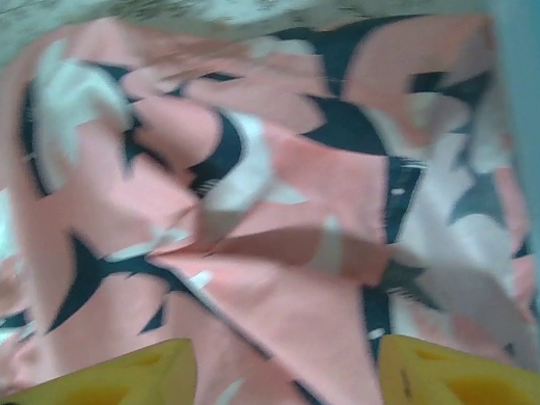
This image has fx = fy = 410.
Work out how far the spot at x=494, y=108 is from the camera's viewpoint. Reply in plain English.
The spot at x=494, y=108 lies at roughly 211 mm from the camera.
Work out how far the spot at x=312, y=171 is from the camera's viewpoint. Reply in plain English.
The spot at x=312, y=171 lies at roughly 239 mm from the camera.
Work out how far the spot at x=268, y=255 is from the camera's viewpoint. Reply in plain English.
The spot at x=268, y=255 lies at roughly 230 mm from the camera.
Work out how far the spot at x=187, y=368 is from the camera's viewpoint. Reply in plain English.
The spot at x=187, y=368 lies at roughly 88 mm from the camera.
Work out how far the spot at x=125, y=41 is from the camera's viewpoint. Reply in plain English.
The spot at x=125, y=41 lies at roughly 250 mm from the camera.
